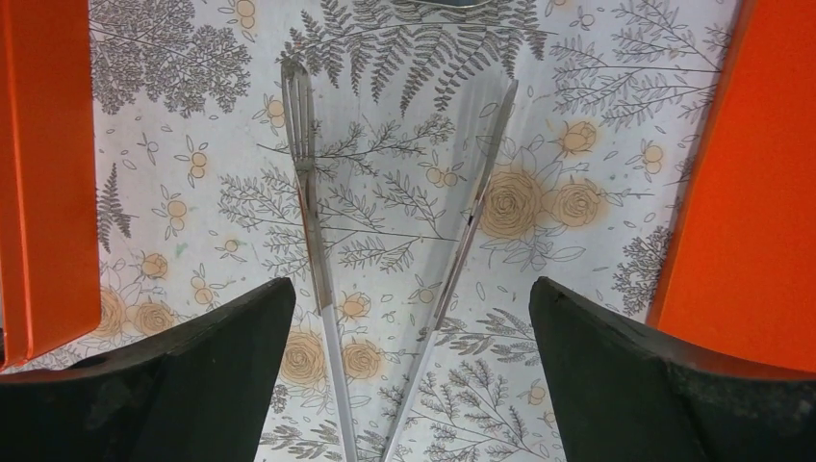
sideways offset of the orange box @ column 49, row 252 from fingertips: 21.5 centimeters left
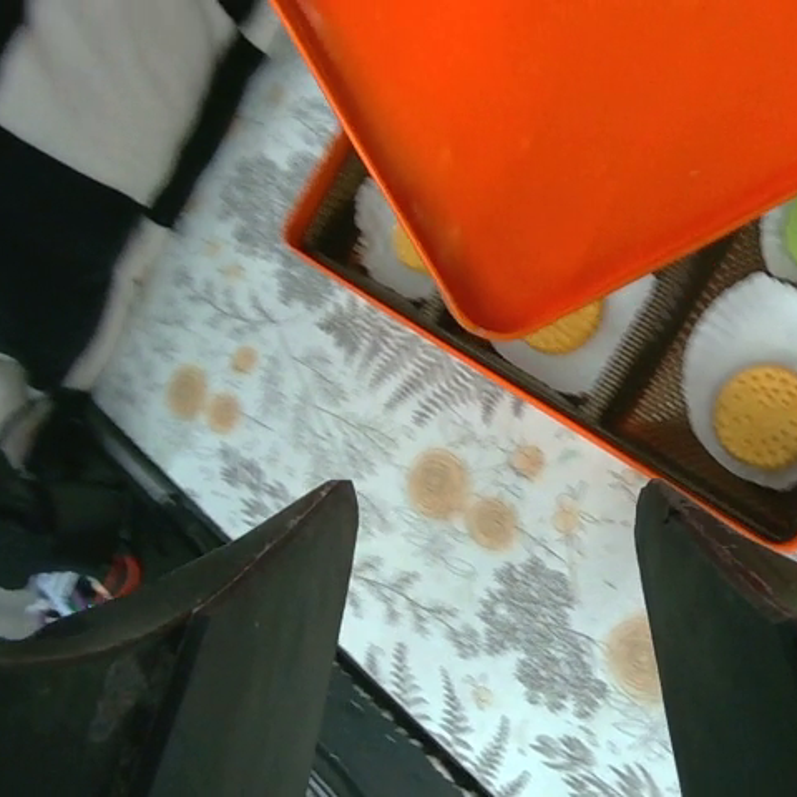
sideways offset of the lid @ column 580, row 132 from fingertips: 2.3 centimeters right
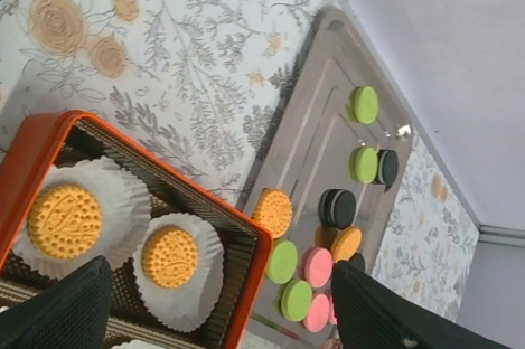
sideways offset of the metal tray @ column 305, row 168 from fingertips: 8.2 centimeters right
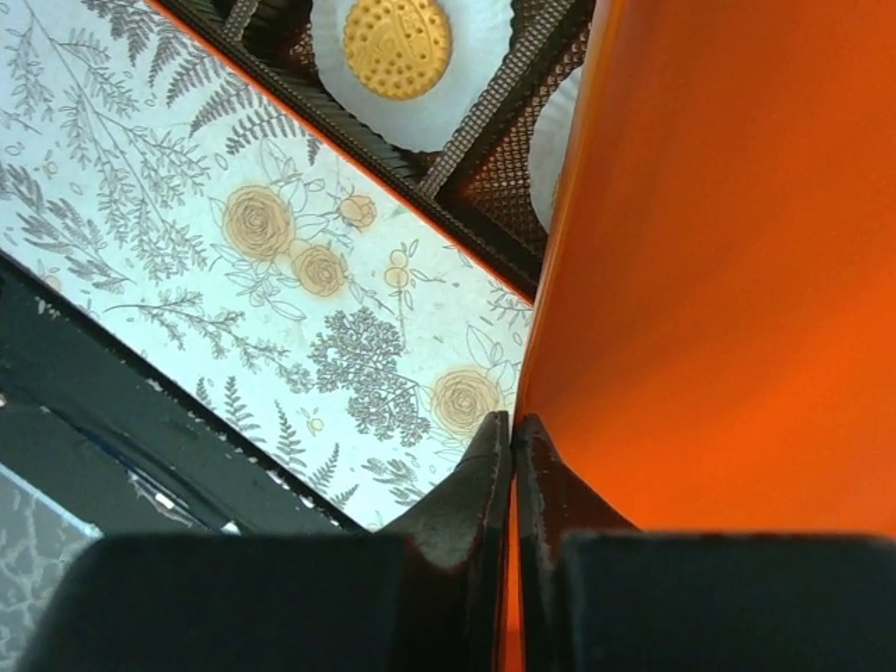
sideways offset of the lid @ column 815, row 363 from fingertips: 9.5 centimeters right
